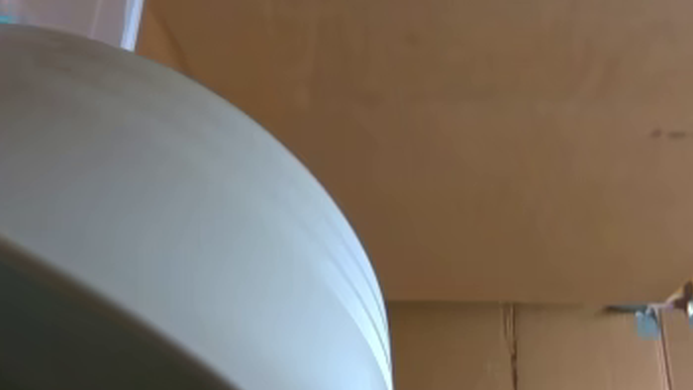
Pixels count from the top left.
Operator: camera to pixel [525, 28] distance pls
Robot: approximately 0.595 m
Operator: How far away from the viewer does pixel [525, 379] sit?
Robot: approximately 1.165 m
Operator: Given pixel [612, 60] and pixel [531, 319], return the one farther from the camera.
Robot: pixel [531, 319]
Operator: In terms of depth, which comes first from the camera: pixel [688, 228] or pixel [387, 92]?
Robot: pixel [387, 92]
